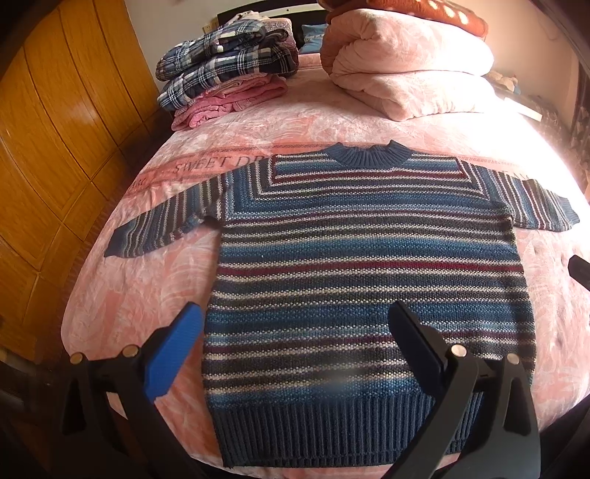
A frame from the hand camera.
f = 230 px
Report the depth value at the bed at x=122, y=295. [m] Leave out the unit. 0.344
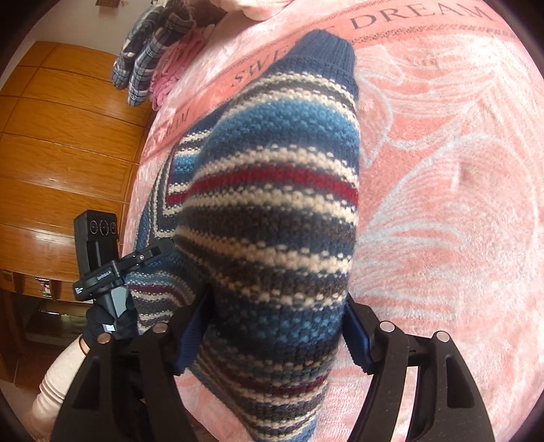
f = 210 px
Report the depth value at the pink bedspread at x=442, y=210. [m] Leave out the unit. 0.089
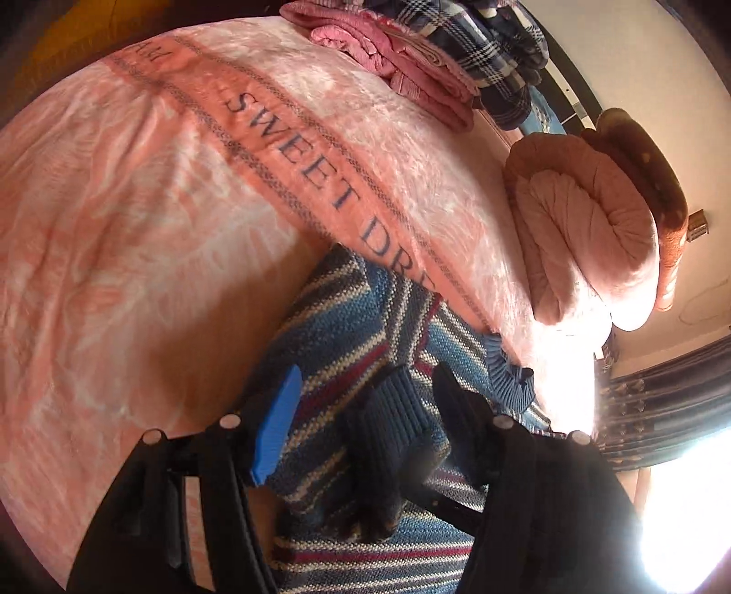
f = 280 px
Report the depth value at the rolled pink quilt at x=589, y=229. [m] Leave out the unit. 0.422
